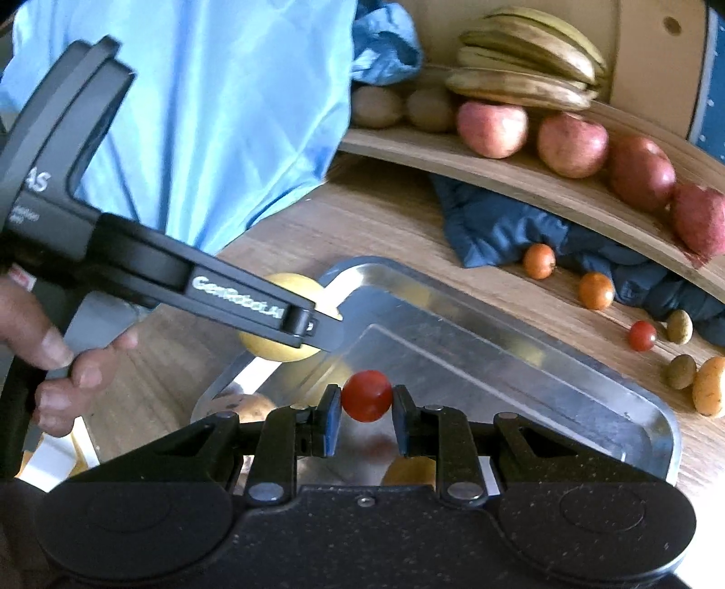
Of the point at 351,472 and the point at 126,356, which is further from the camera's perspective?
the point at 126,356

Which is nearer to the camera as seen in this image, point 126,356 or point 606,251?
point 606,251

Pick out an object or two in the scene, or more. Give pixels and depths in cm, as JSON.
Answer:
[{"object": "red cherry tomato", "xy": [367, 395], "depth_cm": 13.5}, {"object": "brownish fruit", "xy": [247, 405], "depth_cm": 17.0}]

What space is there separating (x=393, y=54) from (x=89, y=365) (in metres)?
0.359

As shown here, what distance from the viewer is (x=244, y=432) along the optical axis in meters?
0.086

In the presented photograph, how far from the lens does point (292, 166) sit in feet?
0.963

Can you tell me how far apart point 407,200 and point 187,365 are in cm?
26.6

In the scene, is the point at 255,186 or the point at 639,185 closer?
the point at 639,185

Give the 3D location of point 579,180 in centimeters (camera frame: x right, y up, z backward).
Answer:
(18.6, 11.6, -23.7)

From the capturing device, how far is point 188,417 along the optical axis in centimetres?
20.8

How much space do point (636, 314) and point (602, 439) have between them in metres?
0.129

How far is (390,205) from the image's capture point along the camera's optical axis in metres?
0.342

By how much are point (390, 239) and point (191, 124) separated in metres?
0.208

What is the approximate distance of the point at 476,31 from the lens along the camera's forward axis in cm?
21.0

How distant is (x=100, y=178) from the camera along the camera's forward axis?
0.222m

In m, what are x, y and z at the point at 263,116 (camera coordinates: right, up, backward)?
(-0.099, 0.190, -0.276)

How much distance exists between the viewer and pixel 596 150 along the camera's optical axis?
0.201 metres

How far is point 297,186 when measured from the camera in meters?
0.344
